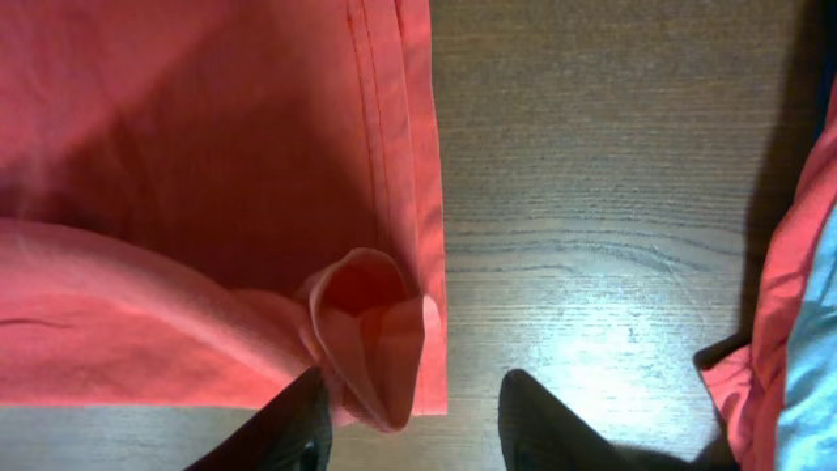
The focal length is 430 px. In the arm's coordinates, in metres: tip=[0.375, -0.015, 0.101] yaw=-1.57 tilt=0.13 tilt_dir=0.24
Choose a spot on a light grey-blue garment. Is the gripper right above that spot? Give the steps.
Light grey-blue garment: pixel (806, 431)
Spot straight below the gripper: (422, 241)
Error right in the image ≈ 0.176 m
Error up in the image ≈ -0.080 m
Image right, in the arm's axes = (cos(yaw), sin(yaw)) = (cos(-1.57), sin(-1.57)) = (0.001, -1.000)
Image up, in the arm's axes = (-sin(yaw), cos(yaw)) = (1.000, 0.001)
Move = error right * image right + error up * image up = 0.176 * (0.001, -1.000) + (-0.080) * (1.000, 0.001) = (-0.080, -0.176) m
Goal = tip + move = (0.375, -0.015) + (-0.080, -0.176) = (0.295, -0.191) m
Length of the move = sqrt((-0.080)^2 + (-0.176)^2) = 0.193 m
Lined up (within 0.02 m)? 0.193 >= 0.02, so no
